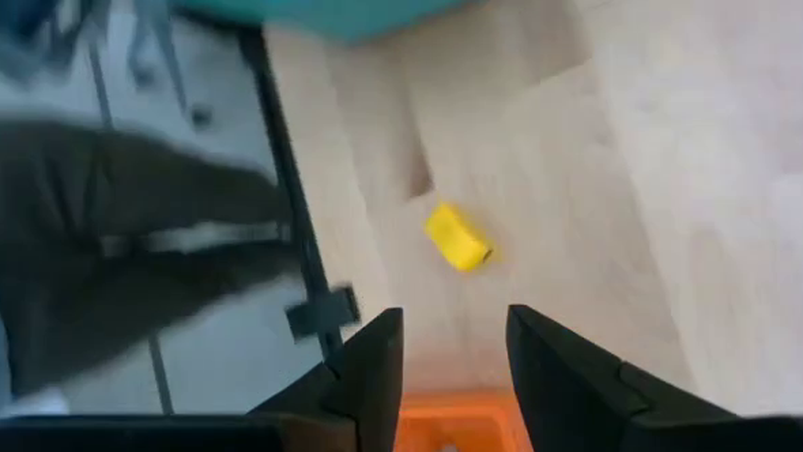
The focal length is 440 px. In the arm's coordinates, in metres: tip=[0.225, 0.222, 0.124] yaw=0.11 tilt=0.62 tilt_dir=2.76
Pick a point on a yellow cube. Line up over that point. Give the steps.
Yellow cube: at (459, 237)
Where the gripper would land: (571, 270)
Offset right in the image ≈ -0.050 m
Offset up in the image ≈ 0.016 m
Image right, in the arm's axes = (cos(yaw), sin(yaw)) = (cos(0.11), sin(0.11)) = (0.994, 0.110)
Image up, in the arm's axes = (-sin(yaw), cos(yaw)) = (-0.110, 0.994)
Move = offset right × image right + offset up × image up = -0.050 × (0.994, 0.110) + 0.016 × (-0.110, 0.994) = (-0.051, 0.010) m
Goal = tip + move = (0.225, 0.222) + (-0.051, 0.010) = (0.174, 0.232) m
Length of the move = √((-0.051)² + 0.010²) = 0.052 m
Lined up before moving (within 0.02 m)? 0.052 ≥ 0.02, so no
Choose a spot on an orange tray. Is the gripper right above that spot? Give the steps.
Orange tray: at (466, 422)
Where the gripper would land: (571, 270)
Offset right in the image ≈ -0.053 m
Offset up in the image ≈ -0.090 m
Image right, in the arm's axes = (cos(yaw), sin(yaw)) = (cos(0.11), sin(0.11)) = (0.994, 0.110)
Image up, in the arm's axes = (-sin(yaw), cos(yaw)) = (-0.110, 0.994)
Move = offset right × image right + offset up × image up = -0.053 × (0.994, 0.110) + (-0.090) × (-0.110, 0.994) = (-0.043, -0.095) m
Goal = tip + move = (0.225, 0.222) + (-0.043, -0.095) = (0.182, 0.127) m
Length of the move = √((-0.043)² + (-0.095)²) = 0.104 m
Lined up (within 0.02 m)? 0.104 ≥ 0.02, so no
